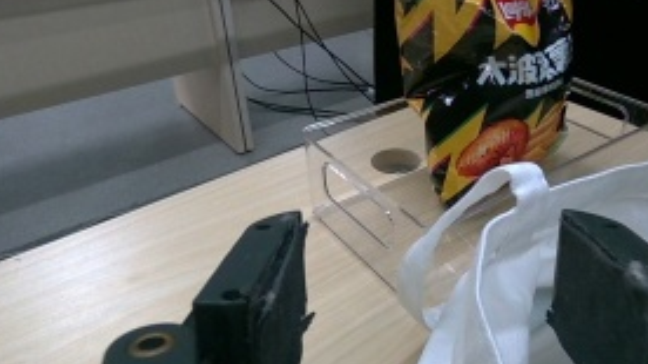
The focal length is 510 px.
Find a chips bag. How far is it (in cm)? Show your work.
Location: (489, 59)
Edges: (401, 78), (572, 56)
Apparent span = sqrt((572 - 401)^2 + (78 - 56)^2) = 172 px
True span ≈ 13.1 cm
Depth = focal length * true span / apparent span = 510 * 13.1 / 172 = 38.8 cm
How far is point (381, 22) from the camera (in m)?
1.453
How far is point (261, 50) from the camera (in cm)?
164.9
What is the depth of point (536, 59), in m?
0.370
